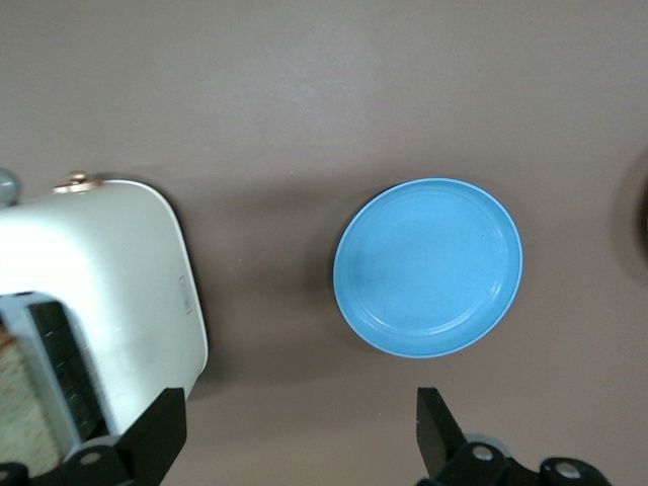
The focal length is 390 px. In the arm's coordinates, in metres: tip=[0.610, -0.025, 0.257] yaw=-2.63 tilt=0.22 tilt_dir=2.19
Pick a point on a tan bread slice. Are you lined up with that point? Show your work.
Tan bread slice: at (19, 420)
Going straight down, the gripper lands at: (310, 231)
Offset right in the image ≈ -0.196 m
Offset up in the image ≈ -0.077 m
Image right, in the arm's axes = (cos(yaw), sin(yaw)) = (cos(-2.63), sin(-2.63)) = (-0.872, -0.490)
Image up, in the arm's axes = (-sin(yaw), cos(yaw)) = (0.490, -0.872)
Move = offset right * image right + offset up * image up = -0.196 * (-0.872, -0.490) + (-0.077) * (0.490, -0.872) = (0.133, 0.163) m
Target = tip + move = (0.610, -0.025) + (0.133, 0.163) = (0.743, 0.138) m
Length of the move = sqrt(0.133^2 + 0.163^2) = 0.210 m
Lined up (within 0.02 m)? 0.210 >= 0.02, so no
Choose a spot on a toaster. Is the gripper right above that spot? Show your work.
Toaster: at (110, 294)
Going straight down, the gripper lands at: (310, 231)
Offset right in the image ≈ -0.135 m
Offset up in the image ≈ 0.001 m
Image right, in the arm's axes = (cos(yaw), sin(yaw)) = (cos(-2.63), sin(-2.63)) = (-0.872, -0.490)
Image up, in the arm's axes = (-sin(yaw), cos(yaw)) = (0.490, -0.872)
Move = offset right * image right + offset up * image up = -0.135 * (-0.872, -0.490) + 0.001 * (0.490, -0.872) = (0.118, 0.065) m
Target = tip + move = (0.610, -0.025) + (0.118, 0.065) = (0.728, 0.040) m
Length of the move = sqrt(0.118^2 + 0.065^2) = 0.135 m
Lined up (within 0.02 m)? 0.135 >= 0.02, so no
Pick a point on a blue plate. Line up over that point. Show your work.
Blue plate: at (428, 266)
Going straight down, the gripper lands at: (310, 231)
Offset right in the image ≈ 0.126 m
Offset up in the image ≈ -0.043 m
Image right, in the arm's axes = (cos(yaw), sin(yaw)) = (cos(-2.63), sin(-2.63)) = (-0.872, -0.490)
Image up, in the arm's axes = (-sin(yaw), cos(yaw)) = (0.490, -0.872)
Move = offset right * image right + offset up * image up = 0.126 * (-0.872, -0.490) + (-0.043) * (0.490, -0.872) = (-0.131, -0.024) m
Target = tip + move = (0.610, -0.025) + (-0.131, -0.024) = (0.479, -0.049) m
Length of the move = sqrt((-0.131)^2 + (-0.024)^2) = 0.133 m
Already lined up (within 0.02 m)? 0.133 >= 0.02, so no
